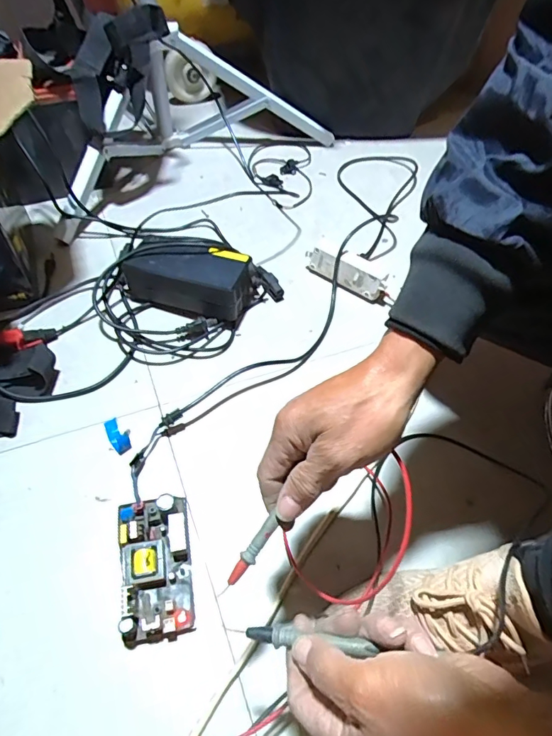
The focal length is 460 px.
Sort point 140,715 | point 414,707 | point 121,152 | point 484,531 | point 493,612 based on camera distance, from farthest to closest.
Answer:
point 121,152, point 484,531, point 140,715, point 493,612, point 414,707

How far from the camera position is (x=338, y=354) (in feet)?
2.093

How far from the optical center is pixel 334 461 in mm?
302

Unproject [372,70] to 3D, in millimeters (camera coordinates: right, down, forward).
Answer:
(173, -535, 834)

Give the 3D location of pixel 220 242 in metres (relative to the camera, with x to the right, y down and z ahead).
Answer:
(-0.089, -0.200, 0.742)

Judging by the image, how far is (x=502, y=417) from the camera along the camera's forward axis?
60.1cm

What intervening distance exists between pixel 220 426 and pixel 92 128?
0.486 meters

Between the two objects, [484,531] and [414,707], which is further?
[484,531]

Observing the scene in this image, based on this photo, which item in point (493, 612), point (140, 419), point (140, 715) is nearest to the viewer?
point (493, 612)

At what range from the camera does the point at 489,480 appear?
0.532 metres

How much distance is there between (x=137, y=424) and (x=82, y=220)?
34.9cm

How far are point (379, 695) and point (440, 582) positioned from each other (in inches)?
7.18

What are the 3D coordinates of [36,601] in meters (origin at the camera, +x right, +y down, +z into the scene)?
(-0.228, 0.223, 0.442)

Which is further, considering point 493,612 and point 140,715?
point 140,715

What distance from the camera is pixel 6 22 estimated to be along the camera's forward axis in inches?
30.35

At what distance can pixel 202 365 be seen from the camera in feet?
1.994

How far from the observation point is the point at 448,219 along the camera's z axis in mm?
293

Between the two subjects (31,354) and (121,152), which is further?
(121,152)

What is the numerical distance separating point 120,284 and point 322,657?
543mm

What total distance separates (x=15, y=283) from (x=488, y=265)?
0.581m

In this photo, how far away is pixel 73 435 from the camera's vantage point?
53.7 centimetres

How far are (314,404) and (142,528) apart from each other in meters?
0.261

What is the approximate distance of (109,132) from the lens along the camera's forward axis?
2.295 feet
